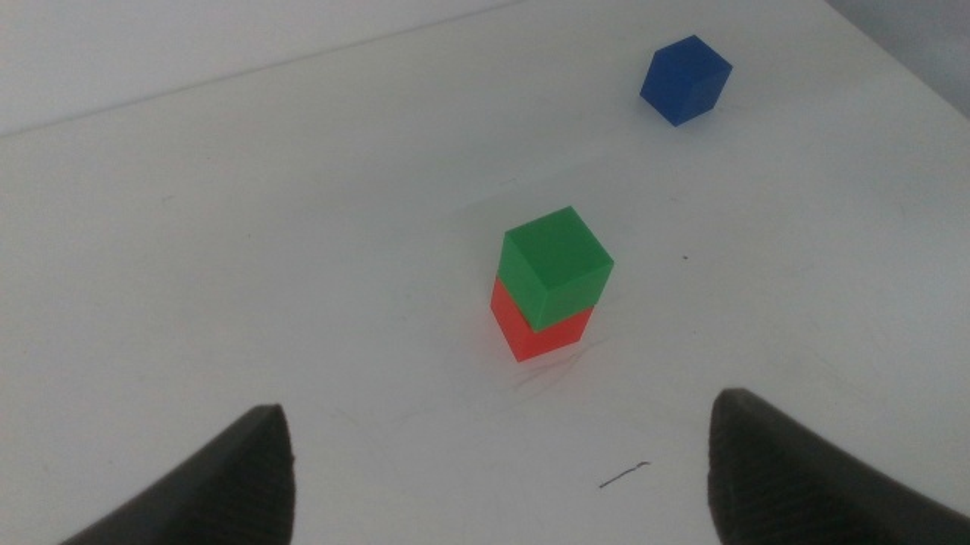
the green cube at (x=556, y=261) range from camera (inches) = 16.0
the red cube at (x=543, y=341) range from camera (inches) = 18.7
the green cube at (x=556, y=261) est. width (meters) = 0.067
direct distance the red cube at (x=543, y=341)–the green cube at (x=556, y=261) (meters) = 0.087
